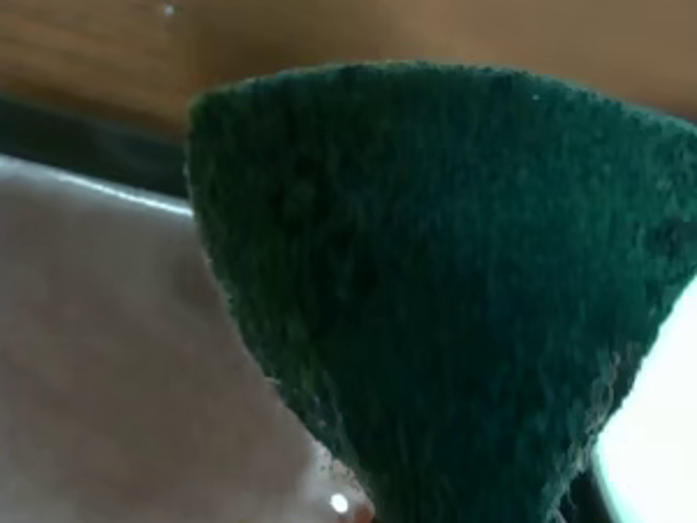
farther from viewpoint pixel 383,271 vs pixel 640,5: Pixel 640,5.
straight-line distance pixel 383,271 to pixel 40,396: 18cm.
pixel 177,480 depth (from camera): 23cm.
